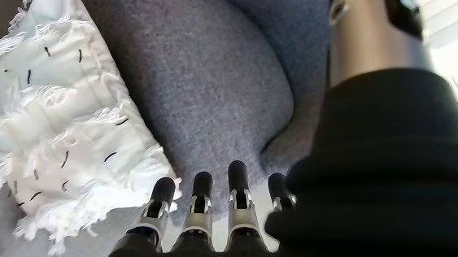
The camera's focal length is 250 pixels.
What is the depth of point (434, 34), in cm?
148.9
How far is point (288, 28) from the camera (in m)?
0.874
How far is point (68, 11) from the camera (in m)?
0.408
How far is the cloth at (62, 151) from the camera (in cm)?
41.3
